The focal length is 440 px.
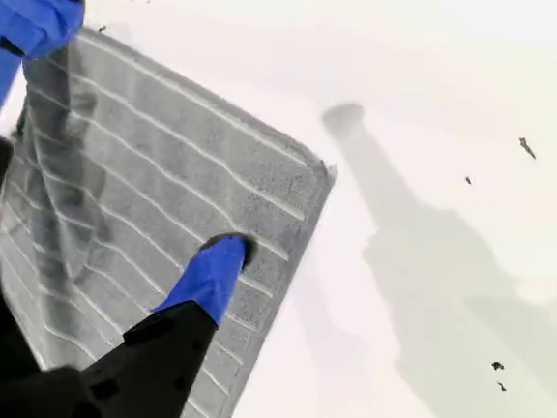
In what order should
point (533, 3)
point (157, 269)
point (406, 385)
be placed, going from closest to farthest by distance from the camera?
point (533, 3)
point (406, 385)
point (157, 269)

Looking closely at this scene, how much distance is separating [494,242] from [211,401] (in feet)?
0.65

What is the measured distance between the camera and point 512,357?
17.5 centimetres

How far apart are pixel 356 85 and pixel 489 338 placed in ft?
0.39

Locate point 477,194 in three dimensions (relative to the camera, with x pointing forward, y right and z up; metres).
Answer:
(0.172, 0.077, 0.005)

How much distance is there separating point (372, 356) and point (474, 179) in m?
0.10

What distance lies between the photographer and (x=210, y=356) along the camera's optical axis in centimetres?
27.4

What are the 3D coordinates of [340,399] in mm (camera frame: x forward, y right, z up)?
(224, 31, -96)

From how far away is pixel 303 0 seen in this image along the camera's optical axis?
7.59 inches

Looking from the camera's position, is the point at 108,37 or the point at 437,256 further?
the point at 108,37

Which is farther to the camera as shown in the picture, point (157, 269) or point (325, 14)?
point (157, 269)

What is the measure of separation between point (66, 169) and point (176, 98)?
0.12 m

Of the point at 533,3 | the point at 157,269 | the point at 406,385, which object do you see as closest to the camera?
the point at 533,3

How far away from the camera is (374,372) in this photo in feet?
0.69

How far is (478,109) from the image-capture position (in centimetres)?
16.5

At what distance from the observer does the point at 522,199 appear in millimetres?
163

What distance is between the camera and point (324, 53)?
193mm

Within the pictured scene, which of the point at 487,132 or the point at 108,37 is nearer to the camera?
the point at 487,132

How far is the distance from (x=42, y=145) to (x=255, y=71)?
186mm

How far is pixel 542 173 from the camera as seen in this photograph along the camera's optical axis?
0.516ft

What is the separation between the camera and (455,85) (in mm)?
167

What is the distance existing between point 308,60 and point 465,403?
0.535 ft

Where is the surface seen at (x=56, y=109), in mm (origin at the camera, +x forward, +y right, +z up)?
(300, -154, 69)
